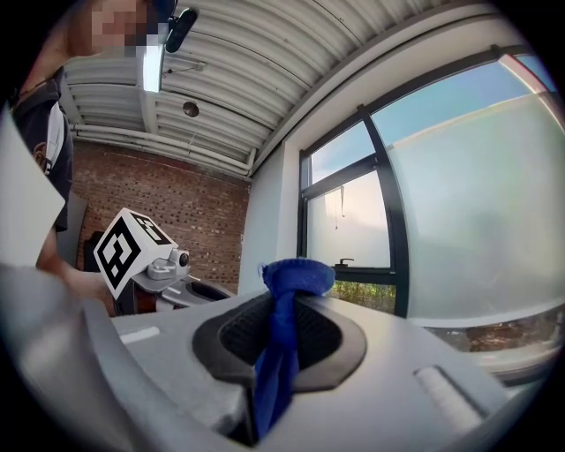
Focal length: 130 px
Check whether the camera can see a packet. No
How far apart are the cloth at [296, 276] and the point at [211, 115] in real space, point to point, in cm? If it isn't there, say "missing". 222.2 cm
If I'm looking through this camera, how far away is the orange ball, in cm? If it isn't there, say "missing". missing
